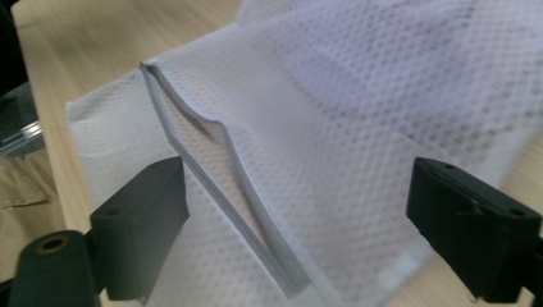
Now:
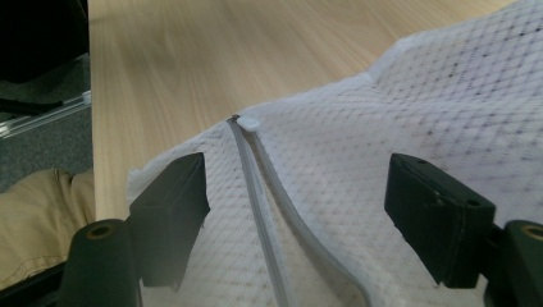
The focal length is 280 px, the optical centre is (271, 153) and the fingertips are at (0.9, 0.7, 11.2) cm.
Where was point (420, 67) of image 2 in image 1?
[262, 9]
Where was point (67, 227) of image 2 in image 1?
[26, 181]
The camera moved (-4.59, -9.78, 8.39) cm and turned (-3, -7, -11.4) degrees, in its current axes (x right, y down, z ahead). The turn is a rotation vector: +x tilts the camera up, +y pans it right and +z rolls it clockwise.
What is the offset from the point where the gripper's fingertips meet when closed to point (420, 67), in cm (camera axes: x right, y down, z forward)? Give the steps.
In image 1: (262, 9)
Lens distortion: small
Corrected for the turn = (262, 9) rotated by (3, 7, 11.4) degrees = (328, -7)
Shift in x = 328 - 420 = -92 px
Pixels from centre = 328 - 271 = 57 px
Depth = (focal length × move right - pixels from centre × move ahead) / shift = (280 × (-4.59) - 57 × 8.39) / (-92) = (-1285.2 - 478.23) / (-92) = -1763.43 / (-92) = 19.2 cm
Right of the camera ≈ 10.4 cm
Down from the camera ≈ -6.0 cm
From the fingertips = (right, down, depth) - fingertips = (10.4, -6.0, 19.2) - (0.9, 0.7, 11.2) = (9.5, -6.7, 8.0) cm
Between the fingers? no
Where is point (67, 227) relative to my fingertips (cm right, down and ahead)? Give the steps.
In image 1: (26, 181)
Lens distortion: small
Corrected for the turn = (26, 181) rotated by (3, 7, 11.4) degrees = (81, 123)
Shift in y = 123 - 227 = -104 px
Pixels from centre = 123 - 153 = -30 px
Depth = (focal length × move down - pixels from centre × move ahead) / shift = (280 × (-9.78) - (-30) × 8.39) / (-104) = (-2738.4 - (-251.7)) / (-104) = -2486.7 / (-104) = 23.9 cm
Right of the camera ≈ -17.6 cm
Down from the camera ≈ 6.4 cm
From the fingertips = (right, down, depth) - fingertips = (-17.6, 6.4, 23.9) - (0.9, 0.7, 11.2) = (-18.5, 5.7, 12.7) cm
Between the fingers? no
